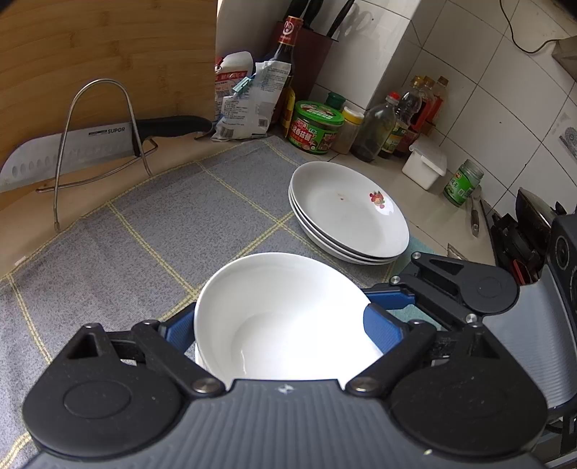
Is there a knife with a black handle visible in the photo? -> Yes, there is.
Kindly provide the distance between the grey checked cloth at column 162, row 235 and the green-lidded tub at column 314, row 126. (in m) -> ~0.338 m
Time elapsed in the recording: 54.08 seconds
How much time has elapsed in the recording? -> The elapsed time in the recording is 54.08 seconds.
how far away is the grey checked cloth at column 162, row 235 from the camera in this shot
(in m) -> ~0.269 m
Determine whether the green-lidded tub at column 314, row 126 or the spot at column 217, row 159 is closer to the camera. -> the spot at column 217, row 159
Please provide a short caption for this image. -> Robot gripper holding white dishware in a kitchen
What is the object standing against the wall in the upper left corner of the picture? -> It is a wooden board.
